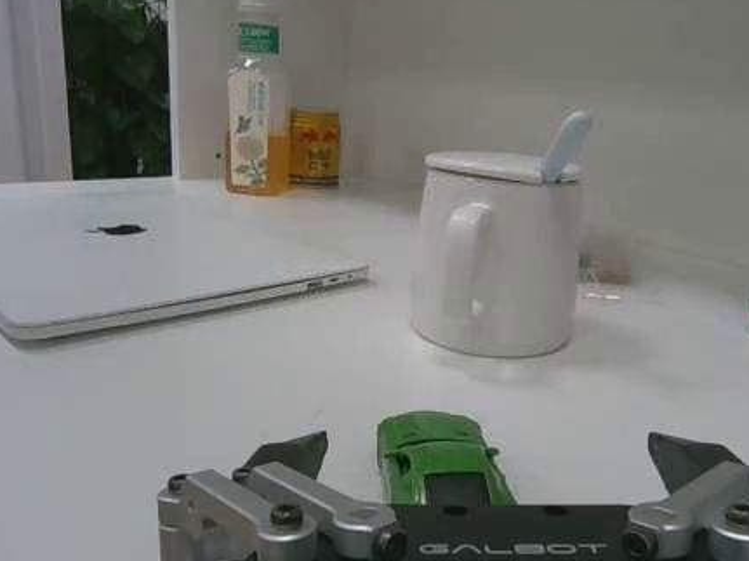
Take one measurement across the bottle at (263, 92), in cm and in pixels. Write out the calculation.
True span ≈ 5.8 cm
Edges: (228, 92), (287, 92)
Apparent span = 287 - 228 = 59 px
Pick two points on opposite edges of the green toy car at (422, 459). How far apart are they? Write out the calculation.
True span ≈ 3.5 cm
Edges: (379, 459), (492, 459)
Apparent span = 492 - 379 = 113 px
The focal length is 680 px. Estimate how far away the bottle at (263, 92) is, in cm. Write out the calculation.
Depth = focal length · true span / apparent span = 680 · 5.8 / 59 = 66.8 cm
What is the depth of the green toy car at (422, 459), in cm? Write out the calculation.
Depth = focal length · true span / apparent span = 680 · 3.5 / 113 = 21.1 cm
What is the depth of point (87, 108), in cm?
224.8
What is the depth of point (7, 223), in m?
0.47
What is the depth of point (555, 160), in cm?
31.7
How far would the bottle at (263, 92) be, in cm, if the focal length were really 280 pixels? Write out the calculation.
Depth = focal length · true span / apparent span = 280 · 5.8 / 59 = 27.5 cm
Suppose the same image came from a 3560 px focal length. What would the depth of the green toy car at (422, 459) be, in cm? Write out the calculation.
Depth = focal length · true span / apparent span = 3560 · 3.5 / 113 = 110.3 cm
